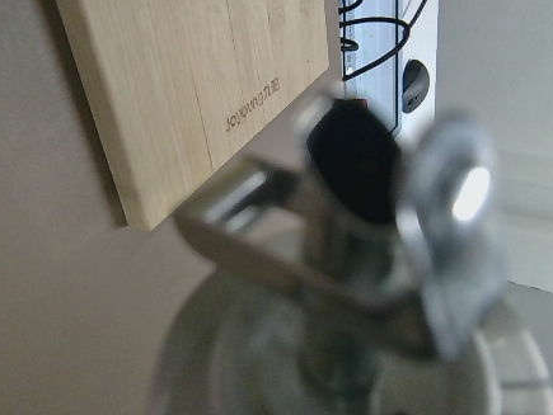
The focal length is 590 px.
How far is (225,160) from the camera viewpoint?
1.251ft

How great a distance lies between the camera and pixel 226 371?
0.592 ft

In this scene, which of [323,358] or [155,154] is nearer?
[323,358]

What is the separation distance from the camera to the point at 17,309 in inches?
11.12

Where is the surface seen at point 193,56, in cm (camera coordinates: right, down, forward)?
(-4.7, -8.6, 33.0)

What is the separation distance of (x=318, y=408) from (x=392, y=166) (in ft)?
0.237

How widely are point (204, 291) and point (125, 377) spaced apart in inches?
7.60

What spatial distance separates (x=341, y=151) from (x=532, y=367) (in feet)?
0.293

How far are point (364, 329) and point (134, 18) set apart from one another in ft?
0.662

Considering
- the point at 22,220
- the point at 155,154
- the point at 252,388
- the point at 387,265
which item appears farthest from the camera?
the point at 155,154

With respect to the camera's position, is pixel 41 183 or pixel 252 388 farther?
pixel 41 183

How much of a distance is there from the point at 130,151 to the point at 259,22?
13.8 cm

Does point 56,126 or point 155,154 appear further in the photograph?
point 155,154

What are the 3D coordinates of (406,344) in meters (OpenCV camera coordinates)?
(0.033, 0.035, 0.152)

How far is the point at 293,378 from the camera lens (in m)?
0.175

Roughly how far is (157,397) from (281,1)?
0.956 ft

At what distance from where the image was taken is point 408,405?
0.167m

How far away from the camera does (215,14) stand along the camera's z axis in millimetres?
339

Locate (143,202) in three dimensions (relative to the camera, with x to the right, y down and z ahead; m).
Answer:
(-0.073, -0.003, 0.320)

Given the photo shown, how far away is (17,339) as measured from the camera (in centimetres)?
28.7

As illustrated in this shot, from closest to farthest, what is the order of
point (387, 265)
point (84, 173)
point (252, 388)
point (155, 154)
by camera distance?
point (387, 265)
point (252, 388)
point (84, 173)
point (155, 154)

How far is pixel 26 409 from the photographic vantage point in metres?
0.302

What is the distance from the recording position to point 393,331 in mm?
152
